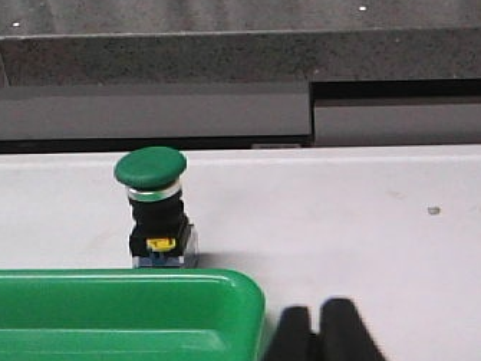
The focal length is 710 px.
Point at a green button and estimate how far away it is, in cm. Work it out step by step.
Position in the image: (154, 166)
Endpoints: (115, 168), (184, 168)
Span in the image = 184 - 115 = 69 px
True span ≈ 3.6 cm
Depth = focal length · true span / span in the image = 710 · 3.6 / 69 = 37.0 cm
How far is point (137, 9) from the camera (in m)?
0.562
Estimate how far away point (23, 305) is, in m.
0.378
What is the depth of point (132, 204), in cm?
38.1
